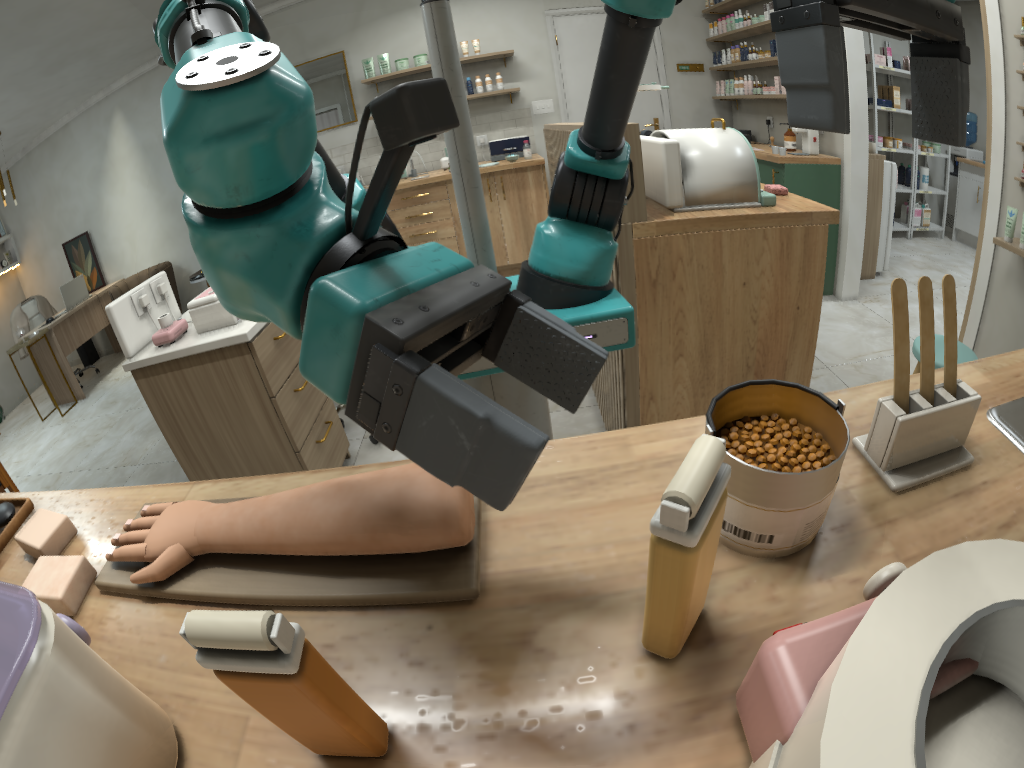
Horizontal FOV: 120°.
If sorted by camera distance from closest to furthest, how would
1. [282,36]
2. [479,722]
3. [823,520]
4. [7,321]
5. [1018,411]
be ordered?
[479,722] → [823,520] → [1018,411] → [282,36] → [7,321]

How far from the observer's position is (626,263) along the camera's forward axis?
3.775ft

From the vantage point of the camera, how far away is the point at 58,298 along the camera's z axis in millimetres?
3851

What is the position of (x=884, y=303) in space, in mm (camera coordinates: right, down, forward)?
(2356, -509, 2434)

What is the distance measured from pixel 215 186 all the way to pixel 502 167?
3175 mm

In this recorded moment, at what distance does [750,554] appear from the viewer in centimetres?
28.9

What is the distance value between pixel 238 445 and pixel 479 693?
1.531m

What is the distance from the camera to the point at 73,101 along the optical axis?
2.653 meters

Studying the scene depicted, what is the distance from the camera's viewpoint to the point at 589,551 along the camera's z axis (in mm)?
323

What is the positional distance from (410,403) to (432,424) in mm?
11

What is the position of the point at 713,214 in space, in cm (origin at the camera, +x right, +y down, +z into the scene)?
(50.5, -42.4, 110.2)

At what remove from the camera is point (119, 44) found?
2143 millimetres

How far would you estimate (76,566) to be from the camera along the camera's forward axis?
1.025 ft

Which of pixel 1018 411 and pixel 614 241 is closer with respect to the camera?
pixel 1018 411

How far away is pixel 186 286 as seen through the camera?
394.9cm

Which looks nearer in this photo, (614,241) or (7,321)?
(614,241)

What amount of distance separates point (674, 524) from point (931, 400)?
0.313 metres

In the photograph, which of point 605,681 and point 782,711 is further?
point 605,681

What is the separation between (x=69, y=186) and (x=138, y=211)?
3.551ft

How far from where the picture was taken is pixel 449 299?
8.25 inches

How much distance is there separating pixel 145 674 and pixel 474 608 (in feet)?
0.875

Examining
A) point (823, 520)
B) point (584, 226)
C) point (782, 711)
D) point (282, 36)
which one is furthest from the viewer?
point (282, 36)

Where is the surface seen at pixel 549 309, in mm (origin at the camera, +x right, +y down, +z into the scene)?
(66, -130, 845)
